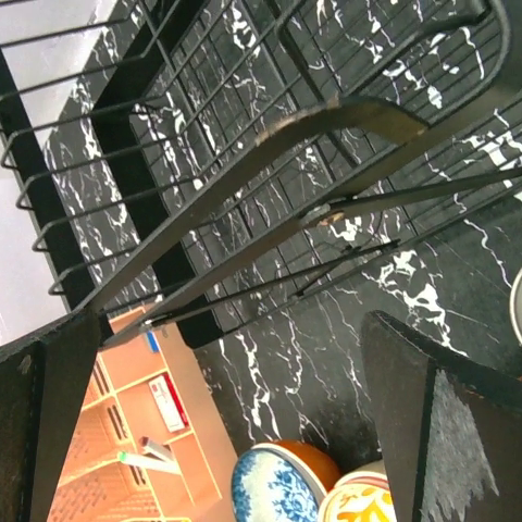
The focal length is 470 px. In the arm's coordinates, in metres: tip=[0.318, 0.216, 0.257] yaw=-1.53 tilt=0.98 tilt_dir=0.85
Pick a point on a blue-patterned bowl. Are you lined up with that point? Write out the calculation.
Blue-patterned bowl: pixel (271, 492)
Going straight down, the gripper lands at: (502, 225)
Offset right in the image ~ -0.172 m
Offset up in the image ~ -0.293 m
Image right, in the arm's axes = (cos(yaw), sin(yaw)) = (cos(-1.53), sin(-1.53)) = (0.041, -0.999)
Image up, in the arm's axes = (-sin(yaw), cos(yaw)) = (0.999, 0.041)
Move = offset right * image right + offset up * image up = -0.172 * (0.041, -0.999) + (-0.293) * (0.999, 0.041) = (-0.300, 0.160) m
Target = tip + move = (0.318, 0.216) + (-0.300, 0.160) = (0.018, 0.376) m
Distance to move = sqrt((-0.300)**2 + 0.160**2) = 0.340 m
Lined up (within 0.02 m)? 0.340 >= 0.02, so no
